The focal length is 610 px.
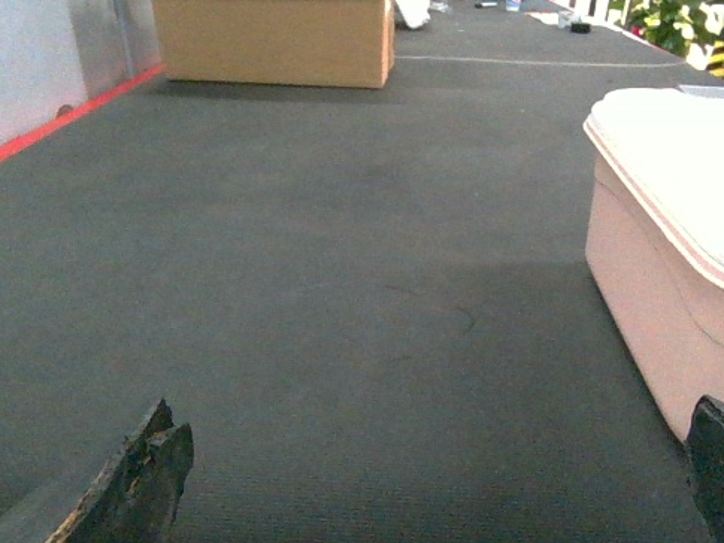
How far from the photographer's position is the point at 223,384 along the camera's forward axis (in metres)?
0.435

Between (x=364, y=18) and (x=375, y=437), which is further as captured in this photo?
(x=364, y=18)

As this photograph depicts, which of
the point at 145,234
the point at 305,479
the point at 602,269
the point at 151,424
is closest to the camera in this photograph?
the point at 151,424

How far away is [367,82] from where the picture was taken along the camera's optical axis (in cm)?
122.0

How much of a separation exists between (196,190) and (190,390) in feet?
1.271

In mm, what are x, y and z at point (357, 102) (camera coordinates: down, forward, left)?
(-315, 1134, 8)

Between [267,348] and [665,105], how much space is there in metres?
0.367

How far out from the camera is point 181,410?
411 millimetres

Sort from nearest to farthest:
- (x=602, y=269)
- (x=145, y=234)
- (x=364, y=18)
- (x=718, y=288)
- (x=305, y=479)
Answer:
1. (x=718, y=288)
2. (x=305, y=479)
3. (x=602, y=269)
4. (x=145, y=234)
5. (x=364, y=18)

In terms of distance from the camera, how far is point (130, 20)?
1310 millimetres

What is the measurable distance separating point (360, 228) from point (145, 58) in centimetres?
98.0

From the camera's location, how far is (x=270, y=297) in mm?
536

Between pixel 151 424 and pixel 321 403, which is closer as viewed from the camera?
pixel 151 424

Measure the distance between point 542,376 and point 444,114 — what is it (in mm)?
724

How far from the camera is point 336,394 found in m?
0.424

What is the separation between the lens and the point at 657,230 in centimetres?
36.9

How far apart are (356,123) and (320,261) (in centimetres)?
48.3

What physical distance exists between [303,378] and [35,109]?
0.820m

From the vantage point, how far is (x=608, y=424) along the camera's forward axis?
0.395m

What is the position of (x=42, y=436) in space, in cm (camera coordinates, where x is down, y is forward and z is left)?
(10.7, 39.4, 20.6)

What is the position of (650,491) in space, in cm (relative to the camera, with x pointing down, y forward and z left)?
(13.1, 34.9, -17.1)

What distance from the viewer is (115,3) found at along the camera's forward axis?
1.247 meters

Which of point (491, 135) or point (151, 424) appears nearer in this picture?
point (151, 424)
